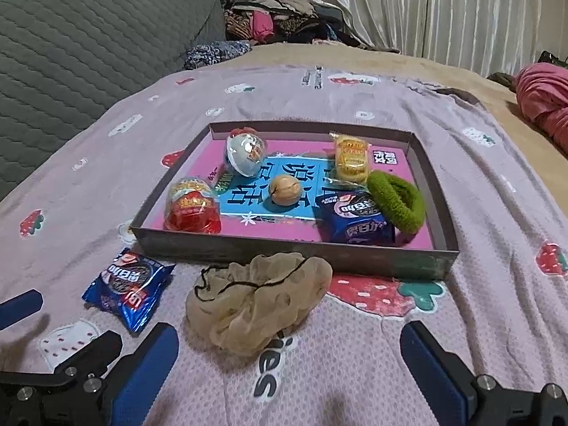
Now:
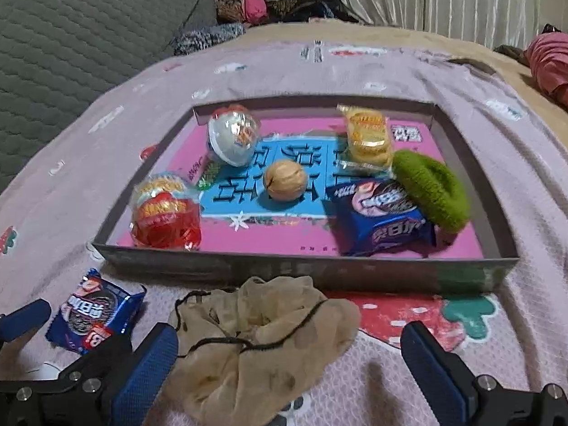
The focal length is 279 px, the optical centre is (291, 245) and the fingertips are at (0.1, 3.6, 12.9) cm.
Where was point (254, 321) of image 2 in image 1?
[262, 279]
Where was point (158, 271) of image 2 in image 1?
[183, 252]
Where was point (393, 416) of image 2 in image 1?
[357, 354]
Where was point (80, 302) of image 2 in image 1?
[120, 270]
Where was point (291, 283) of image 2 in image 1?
[287, 256]
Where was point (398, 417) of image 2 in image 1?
[360, 355]
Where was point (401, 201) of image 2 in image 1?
[370, 208]
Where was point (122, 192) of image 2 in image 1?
[153, 190]
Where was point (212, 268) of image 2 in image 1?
[227, 251]
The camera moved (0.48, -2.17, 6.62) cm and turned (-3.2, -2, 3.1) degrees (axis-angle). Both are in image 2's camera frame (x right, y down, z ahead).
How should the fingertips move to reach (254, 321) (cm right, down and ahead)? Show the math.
Same point in image 1: (262, 279)
Lens distortion: small
Corrected for the turn = (262, 279) rotated by (3.2, 2, -3.1) degrees = (273, 264)
Shift in y = 264 - 321 = -57 px
Pixels from centre = 264 - 245 = 19 px
Depth = (focal length × move down - pixels from centre × move ahead) / shift = (279 × (-2.17) - 19 × 6.62) / (-57) = (-605.43 - 125.78) / (-57) = -731.21 / (-57) = 12.8 cm
Right of the camera = (x - centre x) × depth / focal length = (254 - 291) × 12.8 / 279 = -1.7 cm
Down from the camera = (y - centre y) × depth / focal length = (321 - 245) × 12.8 / 279 = 3.5 cm
From the fingertips = (right, down, depth) - fingertips = (-1.7, 3.5, 12.8) - (0.1, 3.6, 12.9) = (-1.8, -0.1, -0.1) cm
Would the fingertips close on that exact spot? yes
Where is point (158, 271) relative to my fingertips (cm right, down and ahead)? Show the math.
Same point in image 1: (183, 252)
Lens distortion: too large to triangulate
Depth by eye ≈ 18.0 cm
Right of the camera ≈ -9.3 cm
Down from the camera ≈ 1.8 cm
From the fingertips = (right, down, depth) - fingertips = (-9.3, 1.8, 18.0) - (0.1, 3.6, 12.9) = (-9.4, -1.8, 5.1) cm
Would the fingertips close on that exact spot? no
